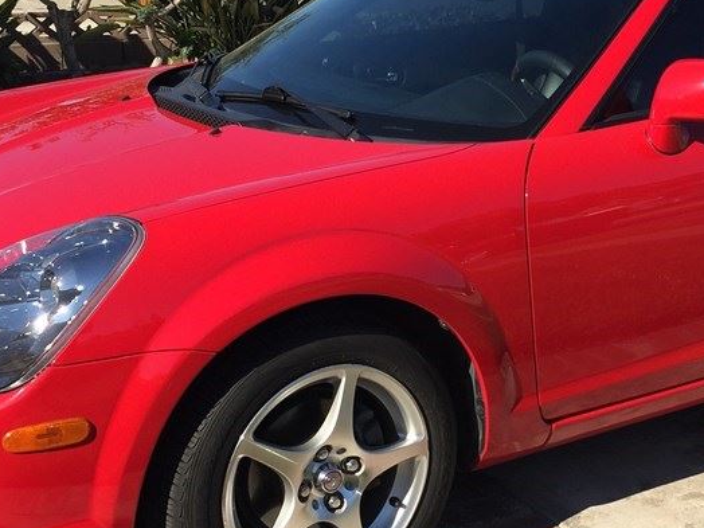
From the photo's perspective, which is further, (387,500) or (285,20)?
(285,20)

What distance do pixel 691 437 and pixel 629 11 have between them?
142 centimetres

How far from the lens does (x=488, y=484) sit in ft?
13.0

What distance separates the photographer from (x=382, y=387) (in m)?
3.18

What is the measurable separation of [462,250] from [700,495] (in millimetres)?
1192

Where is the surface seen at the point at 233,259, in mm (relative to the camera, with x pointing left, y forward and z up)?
(254, 2974, 9)

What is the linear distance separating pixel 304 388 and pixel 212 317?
1.04ft

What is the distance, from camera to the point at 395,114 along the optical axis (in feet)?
11.5

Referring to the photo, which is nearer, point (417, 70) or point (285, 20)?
point (417, 70)

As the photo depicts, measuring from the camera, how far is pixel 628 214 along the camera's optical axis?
3375mm

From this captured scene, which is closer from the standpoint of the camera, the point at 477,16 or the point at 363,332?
the point at 363,332

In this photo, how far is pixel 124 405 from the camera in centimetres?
286

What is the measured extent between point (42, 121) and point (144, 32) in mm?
5844

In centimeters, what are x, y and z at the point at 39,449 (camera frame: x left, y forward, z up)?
(63, 284, -37)

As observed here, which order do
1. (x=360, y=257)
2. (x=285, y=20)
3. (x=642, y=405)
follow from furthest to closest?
1. (x=285, y=20)
2. (x=642, y=405)
3. (x=360, y=257)

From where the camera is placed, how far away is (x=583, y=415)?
3498 millimetres

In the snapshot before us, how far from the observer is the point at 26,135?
3.86m

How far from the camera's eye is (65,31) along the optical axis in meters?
9.38

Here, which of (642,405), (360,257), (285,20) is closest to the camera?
(360,257)

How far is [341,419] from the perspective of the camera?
3.12 m

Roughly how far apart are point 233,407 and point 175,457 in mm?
166

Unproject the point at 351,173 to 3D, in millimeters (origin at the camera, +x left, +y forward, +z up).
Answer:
(0, 3185, 211)

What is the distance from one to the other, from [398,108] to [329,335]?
77 cm
